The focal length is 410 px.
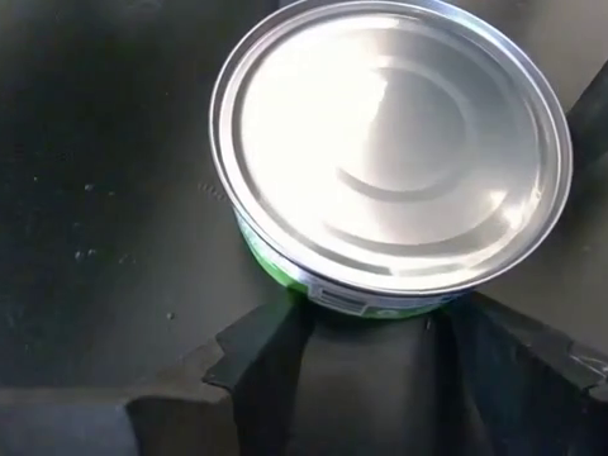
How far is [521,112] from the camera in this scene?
8.8 centimetres

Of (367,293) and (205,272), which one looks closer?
(367,293)

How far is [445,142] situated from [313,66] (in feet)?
0.11

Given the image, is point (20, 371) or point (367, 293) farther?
point (20, 371)

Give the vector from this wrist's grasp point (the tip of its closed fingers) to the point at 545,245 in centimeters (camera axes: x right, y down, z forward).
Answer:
(4.8, -1.5, 0.2)

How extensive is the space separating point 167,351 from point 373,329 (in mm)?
49

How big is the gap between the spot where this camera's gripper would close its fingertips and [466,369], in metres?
0.03

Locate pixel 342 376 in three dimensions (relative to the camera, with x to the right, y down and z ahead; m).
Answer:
(0.009, 0.036, 0.097)

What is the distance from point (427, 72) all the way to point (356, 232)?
0.04 metres

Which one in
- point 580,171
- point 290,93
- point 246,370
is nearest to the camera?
point 246,370

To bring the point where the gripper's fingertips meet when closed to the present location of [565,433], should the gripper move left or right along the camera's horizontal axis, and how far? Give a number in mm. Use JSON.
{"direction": "right", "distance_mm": 19}

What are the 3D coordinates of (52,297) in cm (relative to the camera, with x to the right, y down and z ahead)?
(-6.1, 1.7, 10.5)

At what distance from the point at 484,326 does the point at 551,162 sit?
3.8 centimetres

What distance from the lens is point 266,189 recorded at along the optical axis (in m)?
0.08

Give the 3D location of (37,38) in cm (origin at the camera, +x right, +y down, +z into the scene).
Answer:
(-8.3, -6.0, 13.7)

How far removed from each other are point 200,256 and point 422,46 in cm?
7.5

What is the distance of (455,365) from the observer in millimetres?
99

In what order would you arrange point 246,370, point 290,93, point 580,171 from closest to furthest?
1. point 246,370
2. point 290,93
3. point 580,171

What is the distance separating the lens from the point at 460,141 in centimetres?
8.5

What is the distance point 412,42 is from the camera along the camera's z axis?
0.305ft

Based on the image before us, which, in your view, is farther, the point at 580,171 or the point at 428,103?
the point at 580,171

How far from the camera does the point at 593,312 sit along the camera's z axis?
0.335ft

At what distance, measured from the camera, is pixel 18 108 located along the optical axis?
126 millimetres

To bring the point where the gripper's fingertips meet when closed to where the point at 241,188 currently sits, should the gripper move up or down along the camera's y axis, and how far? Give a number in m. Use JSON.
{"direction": "up", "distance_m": 0.028}

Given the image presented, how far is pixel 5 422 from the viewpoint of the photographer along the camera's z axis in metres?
0.04

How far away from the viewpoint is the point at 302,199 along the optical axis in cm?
8.0

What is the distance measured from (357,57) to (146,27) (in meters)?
0.08
